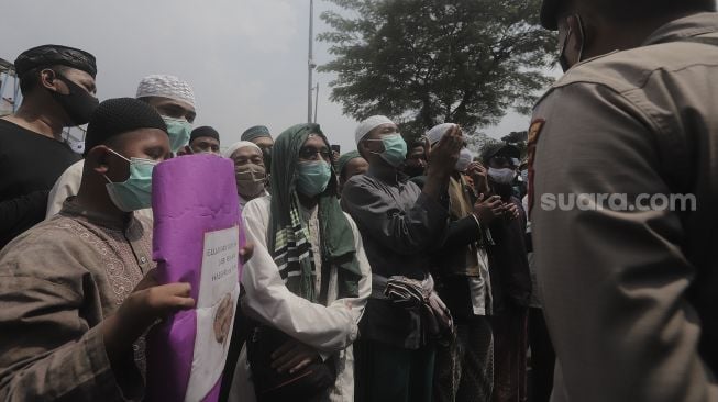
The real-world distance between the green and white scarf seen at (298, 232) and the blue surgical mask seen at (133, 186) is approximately 745mm.
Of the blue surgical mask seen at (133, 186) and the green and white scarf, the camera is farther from the green and white scarf.
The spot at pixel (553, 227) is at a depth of 810mm.
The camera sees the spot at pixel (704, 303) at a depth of 771mm.
